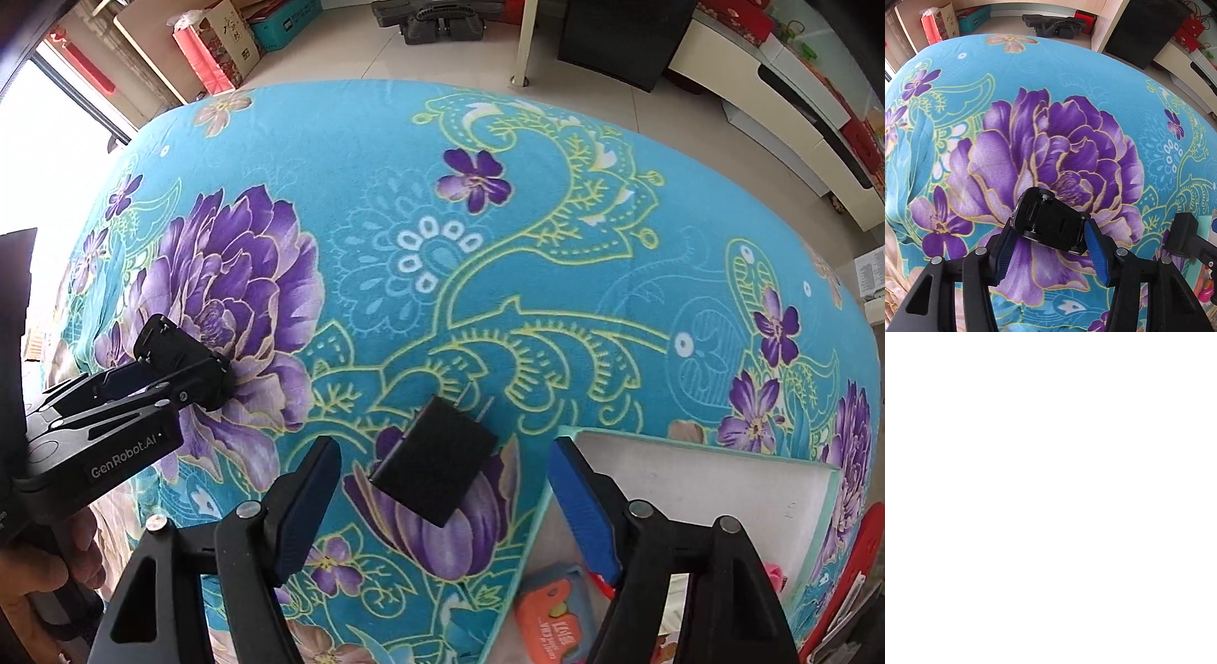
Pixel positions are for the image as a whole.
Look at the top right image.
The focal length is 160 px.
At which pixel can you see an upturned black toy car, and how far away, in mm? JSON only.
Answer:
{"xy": [1050, 222], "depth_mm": 100}

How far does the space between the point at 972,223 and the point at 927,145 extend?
91 millimetres

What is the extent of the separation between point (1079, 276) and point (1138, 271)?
3.48 inches

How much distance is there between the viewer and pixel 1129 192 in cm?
14.3

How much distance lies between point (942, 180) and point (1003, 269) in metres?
0.099

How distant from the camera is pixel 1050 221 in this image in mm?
99

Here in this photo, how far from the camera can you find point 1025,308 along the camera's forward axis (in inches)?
3.92

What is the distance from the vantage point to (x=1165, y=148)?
0.160 meters

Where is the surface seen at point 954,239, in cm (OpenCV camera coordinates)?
(-8.5, 6.2, 10.7)

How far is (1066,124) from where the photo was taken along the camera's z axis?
5.83 inches

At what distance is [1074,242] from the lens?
106 mm

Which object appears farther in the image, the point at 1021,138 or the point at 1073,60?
the point at 1073,60

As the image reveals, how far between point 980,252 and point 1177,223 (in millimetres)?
204

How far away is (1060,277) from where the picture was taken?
0.114 meters

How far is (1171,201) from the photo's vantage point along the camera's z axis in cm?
14.8

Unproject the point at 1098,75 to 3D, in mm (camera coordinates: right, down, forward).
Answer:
(61, -117, 172)

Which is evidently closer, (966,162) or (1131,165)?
(966,162)
